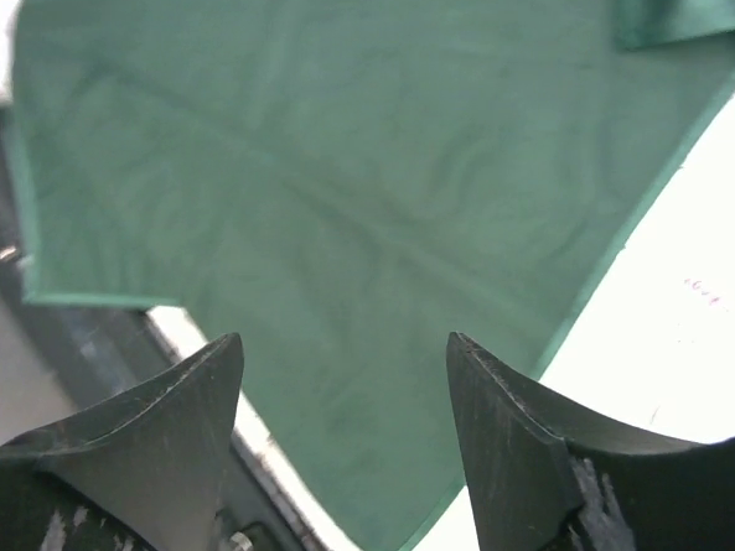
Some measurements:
The spot at pixel x=482, y=214 sits 294 mm from the camera.
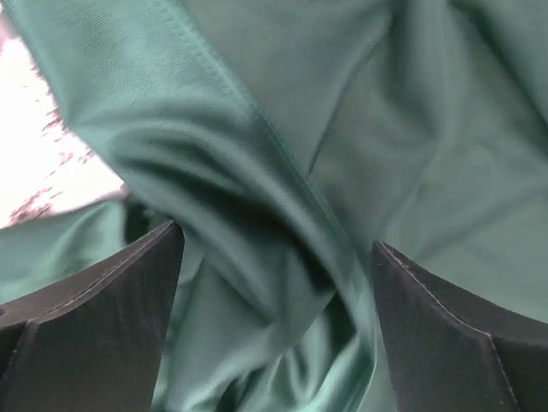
The spot at pixel x=409, y=142 sits 184 mm from the camera.
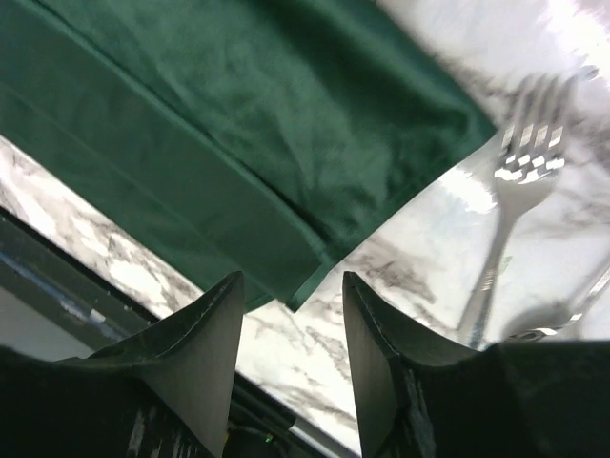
The spot at pixel x=545, y=52 sits 144 mm from the camera.
